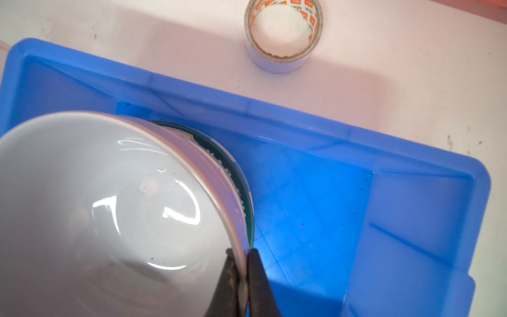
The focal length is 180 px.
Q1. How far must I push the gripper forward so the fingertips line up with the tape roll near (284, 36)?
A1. 20.2 centimeters

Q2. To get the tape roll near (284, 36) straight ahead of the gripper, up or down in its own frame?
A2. up

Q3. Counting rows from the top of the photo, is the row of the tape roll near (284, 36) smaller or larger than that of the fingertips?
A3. smaller

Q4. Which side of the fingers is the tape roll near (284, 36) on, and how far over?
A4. 5.5 centimeters right

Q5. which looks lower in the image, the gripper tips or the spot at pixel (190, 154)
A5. the gripper tips

